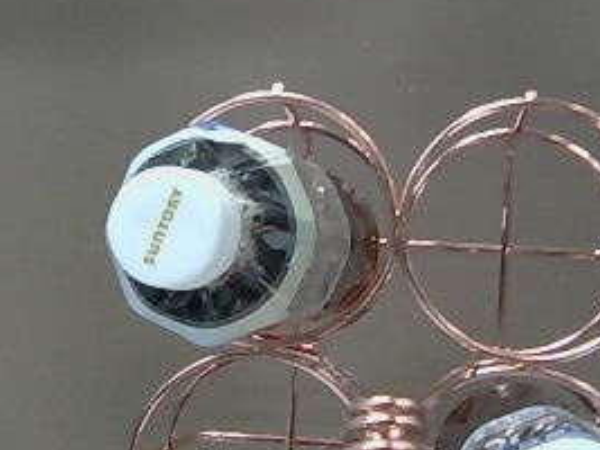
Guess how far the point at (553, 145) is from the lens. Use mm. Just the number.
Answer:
596
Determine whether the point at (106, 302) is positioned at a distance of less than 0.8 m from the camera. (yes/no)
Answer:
yes
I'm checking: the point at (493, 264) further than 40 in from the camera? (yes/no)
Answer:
no
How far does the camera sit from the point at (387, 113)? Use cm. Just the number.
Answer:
61.3
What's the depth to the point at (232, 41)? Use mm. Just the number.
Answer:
631
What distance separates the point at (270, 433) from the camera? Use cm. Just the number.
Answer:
60.8
